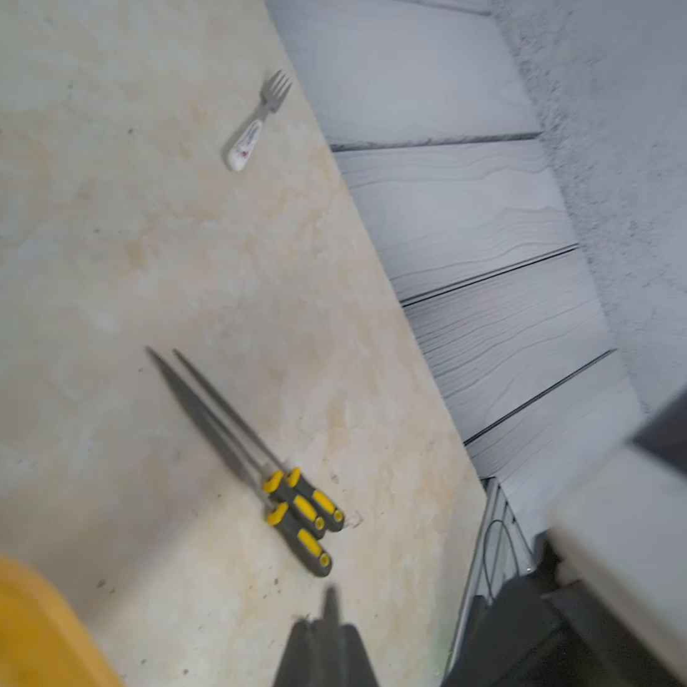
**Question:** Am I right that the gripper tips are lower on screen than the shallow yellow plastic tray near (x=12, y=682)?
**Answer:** no

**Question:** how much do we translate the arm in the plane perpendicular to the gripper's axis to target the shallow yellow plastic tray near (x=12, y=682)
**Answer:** 0.113 meters left / 0.078 meters down

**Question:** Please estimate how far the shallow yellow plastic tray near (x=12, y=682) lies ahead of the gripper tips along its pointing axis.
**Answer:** 0.033 meters

